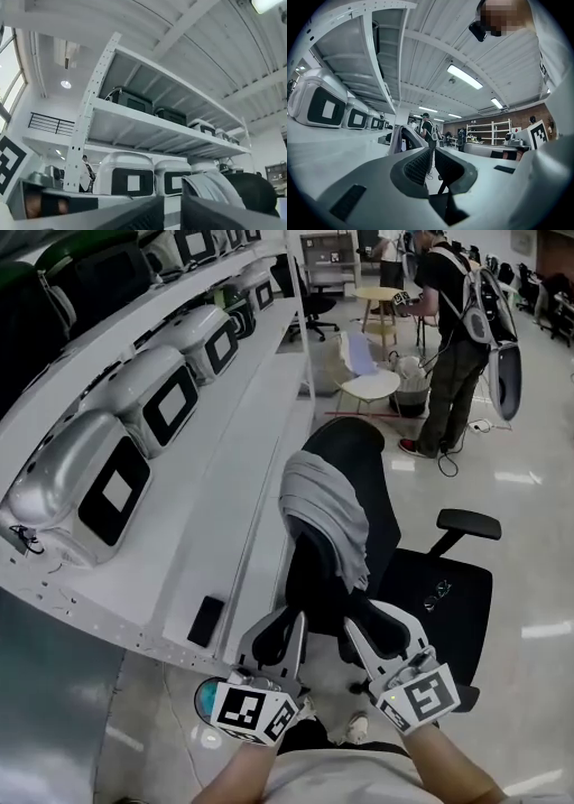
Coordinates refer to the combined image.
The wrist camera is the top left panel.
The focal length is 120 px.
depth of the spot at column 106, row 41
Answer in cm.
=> Around 151.8cm.
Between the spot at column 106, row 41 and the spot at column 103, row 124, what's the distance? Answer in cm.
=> Around 129.4cm, point to point.
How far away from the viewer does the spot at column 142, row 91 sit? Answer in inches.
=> Its depth is about 43.9in.
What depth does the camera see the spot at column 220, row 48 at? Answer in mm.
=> Somewhere near 1575mm.
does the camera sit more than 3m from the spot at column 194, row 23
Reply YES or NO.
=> NO
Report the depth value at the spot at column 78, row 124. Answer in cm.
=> It's 45.5cm away.
